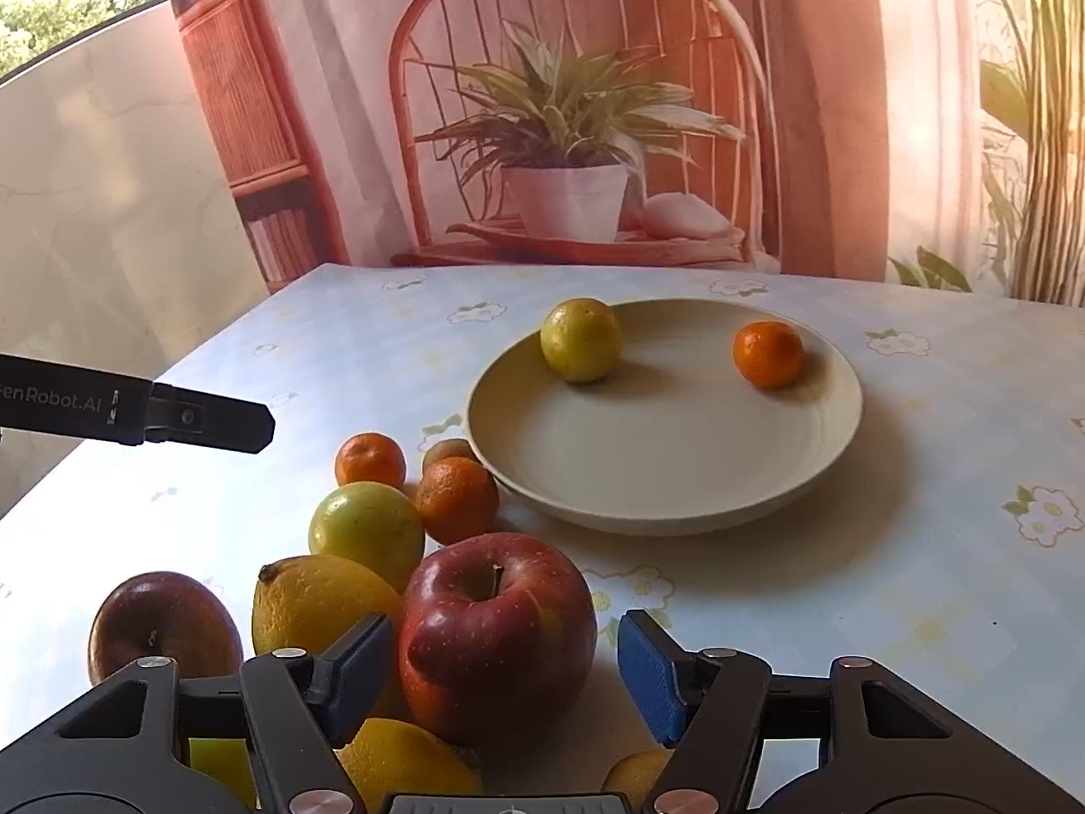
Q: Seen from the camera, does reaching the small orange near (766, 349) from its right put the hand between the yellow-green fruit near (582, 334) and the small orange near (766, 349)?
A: no
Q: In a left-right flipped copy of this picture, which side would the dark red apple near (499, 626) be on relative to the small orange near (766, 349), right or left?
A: right
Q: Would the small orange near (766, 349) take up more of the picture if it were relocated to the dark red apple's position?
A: yes
